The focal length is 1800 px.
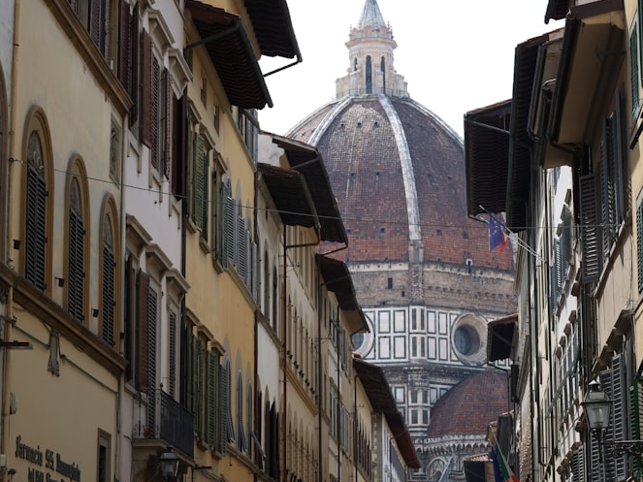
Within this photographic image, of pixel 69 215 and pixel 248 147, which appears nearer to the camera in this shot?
pixel 69 215

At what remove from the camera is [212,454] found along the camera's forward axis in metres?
26.6

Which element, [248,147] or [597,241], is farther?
[248,147]

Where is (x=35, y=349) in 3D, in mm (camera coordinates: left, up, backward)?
(2498, -948, -15808)

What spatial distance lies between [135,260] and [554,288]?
14621 mm

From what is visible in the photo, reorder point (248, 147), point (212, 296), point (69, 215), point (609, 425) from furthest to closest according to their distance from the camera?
1. point (248, 147)
2. point (212, 296)
3. point (609, 425)
4. point (69, 215)

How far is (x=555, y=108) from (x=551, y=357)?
13001mm

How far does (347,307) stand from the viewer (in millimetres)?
58869

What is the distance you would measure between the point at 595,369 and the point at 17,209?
1168cm

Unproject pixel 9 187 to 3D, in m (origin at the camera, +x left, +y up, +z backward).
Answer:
(2.59, 0.44, -14.99)

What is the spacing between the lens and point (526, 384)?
53930 millimetres

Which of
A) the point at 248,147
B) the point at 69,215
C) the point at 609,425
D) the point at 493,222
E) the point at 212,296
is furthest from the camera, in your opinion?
the point at 493,222

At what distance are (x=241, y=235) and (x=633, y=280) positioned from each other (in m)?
12.3

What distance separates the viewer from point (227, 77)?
93.9ft

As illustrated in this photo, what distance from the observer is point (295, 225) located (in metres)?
41.0

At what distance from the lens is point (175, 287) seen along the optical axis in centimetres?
2378

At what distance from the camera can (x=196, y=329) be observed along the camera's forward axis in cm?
2571

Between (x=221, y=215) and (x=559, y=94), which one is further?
(x=221, y=215)

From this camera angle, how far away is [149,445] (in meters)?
20.6

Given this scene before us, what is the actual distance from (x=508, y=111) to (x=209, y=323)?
12159 millimetres

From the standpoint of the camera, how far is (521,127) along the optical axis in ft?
107

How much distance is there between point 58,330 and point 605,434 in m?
8.73

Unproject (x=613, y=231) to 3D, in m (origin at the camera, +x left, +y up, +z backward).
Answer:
(-3.62, 0.12, -22.33)
